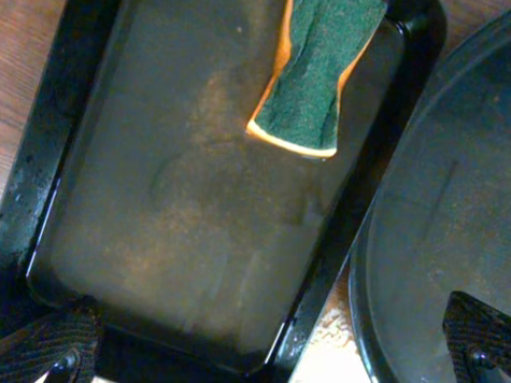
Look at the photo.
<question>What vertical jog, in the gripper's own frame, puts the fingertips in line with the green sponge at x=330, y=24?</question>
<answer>Up: 7.0 cm</answer>
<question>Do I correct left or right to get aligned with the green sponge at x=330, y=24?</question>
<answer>right</answer>
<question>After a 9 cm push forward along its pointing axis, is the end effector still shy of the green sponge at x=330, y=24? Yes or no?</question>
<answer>Yes</answer>
